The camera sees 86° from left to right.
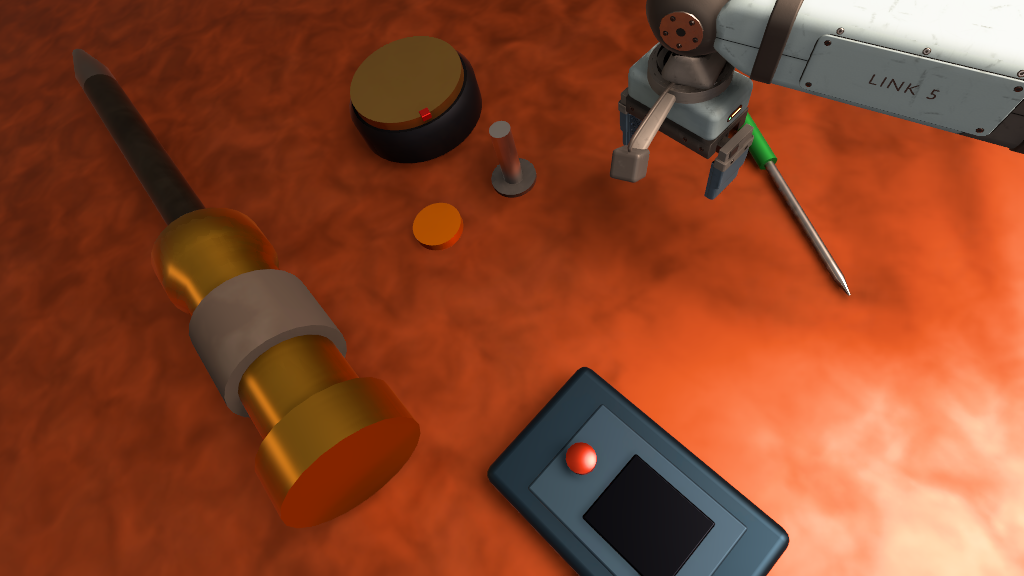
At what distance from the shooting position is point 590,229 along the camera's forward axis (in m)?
0.629

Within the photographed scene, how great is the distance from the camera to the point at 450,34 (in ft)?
2.682

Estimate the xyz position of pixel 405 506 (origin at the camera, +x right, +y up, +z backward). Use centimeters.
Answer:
(-10.4, -21.3, -53.3)

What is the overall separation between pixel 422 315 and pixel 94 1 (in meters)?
0.999

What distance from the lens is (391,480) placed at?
54.7cm

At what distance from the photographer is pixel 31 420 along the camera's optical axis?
0.657m

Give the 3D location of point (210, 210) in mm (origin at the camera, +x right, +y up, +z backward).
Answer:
(-335, 86, -607)

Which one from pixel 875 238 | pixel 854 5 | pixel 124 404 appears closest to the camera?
pixel 854 5

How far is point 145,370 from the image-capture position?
2.159 feet

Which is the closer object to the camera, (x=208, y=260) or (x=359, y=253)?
(x=208, y=260)

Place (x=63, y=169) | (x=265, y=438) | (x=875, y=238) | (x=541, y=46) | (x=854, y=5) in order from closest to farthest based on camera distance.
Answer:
(x=854, y=5) < (x=265, y=438) < (x=875, y=238) < (x=541, y=46) < (x=63, y=169)

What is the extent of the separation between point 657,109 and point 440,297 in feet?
1.024

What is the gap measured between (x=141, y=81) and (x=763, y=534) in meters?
1.085

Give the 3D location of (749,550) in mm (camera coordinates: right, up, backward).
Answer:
(185, -205, -427)

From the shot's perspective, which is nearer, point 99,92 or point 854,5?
point 854,5

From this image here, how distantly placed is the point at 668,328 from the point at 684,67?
0.255 meters

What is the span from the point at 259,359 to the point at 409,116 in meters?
0.336

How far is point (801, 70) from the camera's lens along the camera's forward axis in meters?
0.374

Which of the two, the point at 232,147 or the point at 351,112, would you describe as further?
the point at 232,147

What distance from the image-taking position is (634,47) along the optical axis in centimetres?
73.8

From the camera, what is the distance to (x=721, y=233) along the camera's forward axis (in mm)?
597

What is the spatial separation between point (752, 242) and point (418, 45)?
0.484m

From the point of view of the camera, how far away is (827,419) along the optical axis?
0.498m
